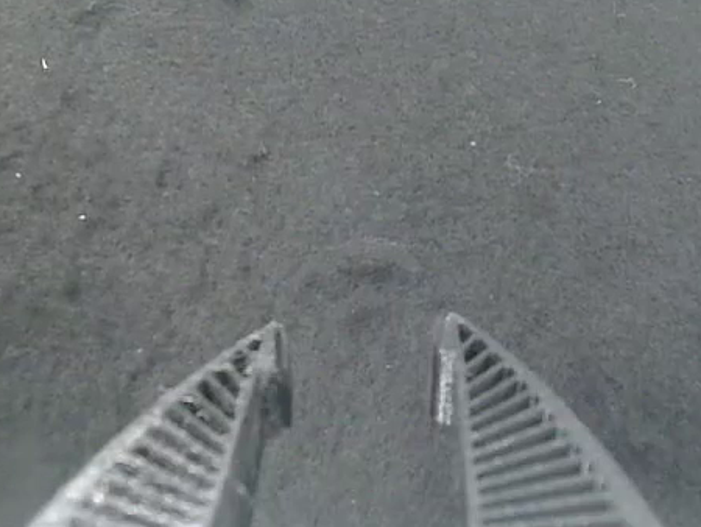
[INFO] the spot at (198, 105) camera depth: 22.8 cm
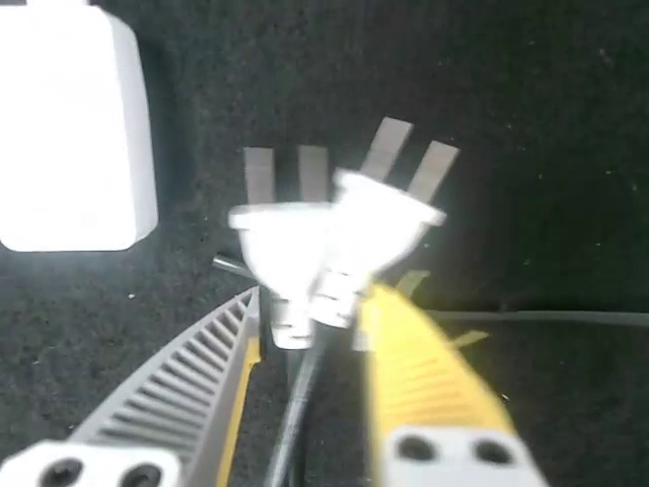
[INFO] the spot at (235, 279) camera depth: 12.8 cm
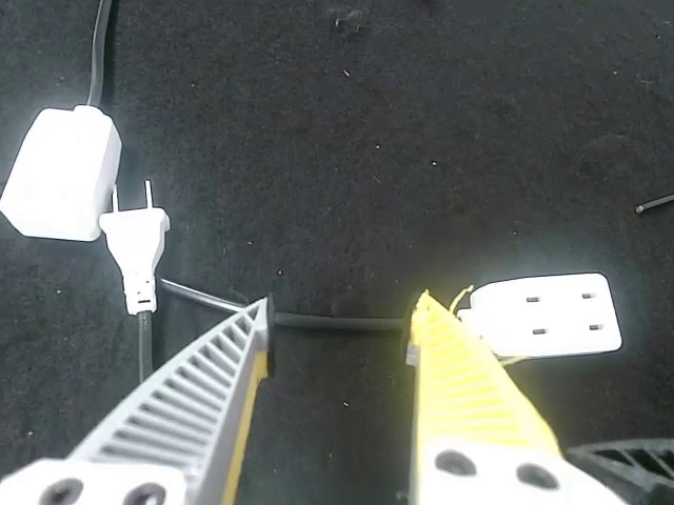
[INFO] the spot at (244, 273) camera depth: 19.6 cm
